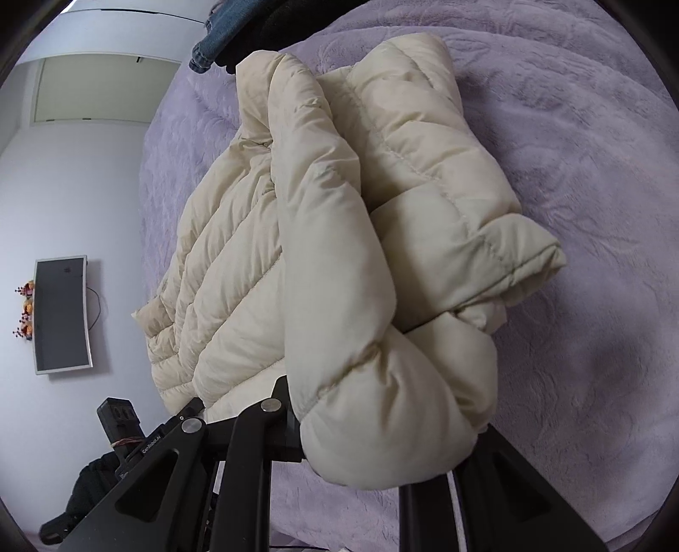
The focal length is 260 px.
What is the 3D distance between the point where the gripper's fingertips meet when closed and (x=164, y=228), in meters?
0.661

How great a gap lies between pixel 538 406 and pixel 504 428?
23 mm

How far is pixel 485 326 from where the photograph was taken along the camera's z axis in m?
0.063

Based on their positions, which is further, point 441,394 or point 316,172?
point 316,172

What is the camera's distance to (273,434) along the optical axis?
2.66 inches

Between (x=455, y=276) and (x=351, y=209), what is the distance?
1.34 inches

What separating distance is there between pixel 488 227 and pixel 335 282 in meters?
0.044

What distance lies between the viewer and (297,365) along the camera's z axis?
2.52 inches

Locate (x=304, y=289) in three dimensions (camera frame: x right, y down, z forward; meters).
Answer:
(-0.007, 0.001, 0.067)

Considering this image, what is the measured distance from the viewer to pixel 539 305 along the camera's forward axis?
98mm

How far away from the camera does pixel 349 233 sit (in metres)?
0.066

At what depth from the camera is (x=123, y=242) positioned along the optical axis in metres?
1.384

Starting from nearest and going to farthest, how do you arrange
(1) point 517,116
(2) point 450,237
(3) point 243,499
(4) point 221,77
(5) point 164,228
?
(3) point 243,499 < (2) point 450,237 < (1) point 517,116 < (4) point 221,77 < (5) point 164,228

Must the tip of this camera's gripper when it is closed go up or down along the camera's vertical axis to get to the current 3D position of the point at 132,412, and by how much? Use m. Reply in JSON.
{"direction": "down", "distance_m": 0.165}

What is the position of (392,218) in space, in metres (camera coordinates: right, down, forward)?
(0.019, -0.022, 0.081)

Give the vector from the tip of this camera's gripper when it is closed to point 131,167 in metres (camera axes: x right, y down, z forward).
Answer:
(-1.762, -1.090, 1.453)

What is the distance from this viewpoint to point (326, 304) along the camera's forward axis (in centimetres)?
6.2

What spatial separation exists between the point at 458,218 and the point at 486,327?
3.1 centimetres

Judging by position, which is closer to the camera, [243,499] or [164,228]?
[243,499]

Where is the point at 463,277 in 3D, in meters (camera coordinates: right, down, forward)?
(0.035, -0.003, 0.064)

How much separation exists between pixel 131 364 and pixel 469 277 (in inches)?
67.82

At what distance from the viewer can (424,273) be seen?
0.069 metres

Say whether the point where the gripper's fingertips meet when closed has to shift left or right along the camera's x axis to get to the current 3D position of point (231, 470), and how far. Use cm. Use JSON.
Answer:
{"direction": "left", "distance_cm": 2.6}

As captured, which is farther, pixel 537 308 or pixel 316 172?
pixel 537 308

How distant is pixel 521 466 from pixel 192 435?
94 mm

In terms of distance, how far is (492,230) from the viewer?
6.0 cm

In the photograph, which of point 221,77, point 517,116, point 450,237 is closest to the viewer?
point 450,237
